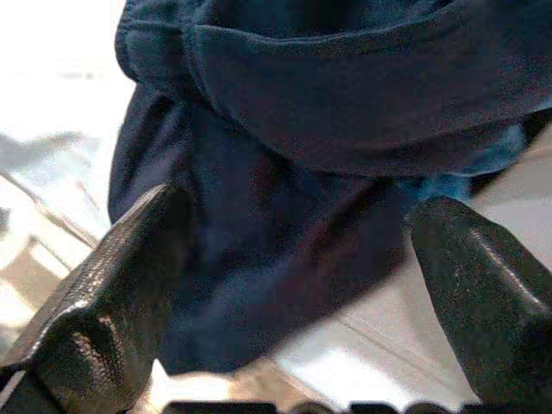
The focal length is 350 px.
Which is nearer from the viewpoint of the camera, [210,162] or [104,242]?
[104,242]

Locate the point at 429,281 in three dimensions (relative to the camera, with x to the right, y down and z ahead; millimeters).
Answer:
(39, 20, 89)

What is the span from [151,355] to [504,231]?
7.8cm

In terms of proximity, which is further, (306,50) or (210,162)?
(210,162)

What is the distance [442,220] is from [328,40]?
6.5 cm

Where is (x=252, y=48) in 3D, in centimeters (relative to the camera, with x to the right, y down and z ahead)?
(-0.8, -5.2, 11.8)

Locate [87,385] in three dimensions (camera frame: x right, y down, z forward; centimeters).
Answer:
(-3.2, 3.1, 6.1)

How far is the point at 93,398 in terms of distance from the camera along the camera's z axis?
6.4 cm

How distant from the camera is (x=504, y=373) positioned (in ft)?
0.21

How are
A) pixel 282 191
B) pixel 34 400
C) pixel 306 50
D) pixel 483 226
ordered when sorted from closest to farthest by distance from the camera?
pixel 34 400
pixel 483 226
pixel 306 50
pixel 282 191

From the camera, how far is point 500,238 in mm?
72

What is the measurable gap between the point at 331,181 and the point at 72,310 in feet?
0.36

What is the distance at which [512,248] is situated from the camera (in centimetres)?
6.9

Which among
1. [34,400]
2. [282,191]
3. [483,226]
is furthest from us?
[282,191]

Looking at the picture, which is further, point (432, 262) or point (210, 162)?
point (210, 162)

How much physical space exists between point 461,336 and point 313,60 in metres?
0.09

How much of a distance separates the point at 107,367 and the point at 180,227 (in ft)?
0.11

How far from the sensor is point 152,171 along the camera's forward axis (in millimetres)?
182

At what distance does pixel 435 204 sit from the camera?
8.9 cm

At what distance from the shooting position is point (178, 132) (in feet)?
0.56

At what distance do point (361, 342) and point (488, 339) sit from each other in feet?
0.37

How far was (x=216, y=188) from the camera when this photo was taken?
0.16m

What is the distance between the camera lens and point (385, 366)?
17.2 cm
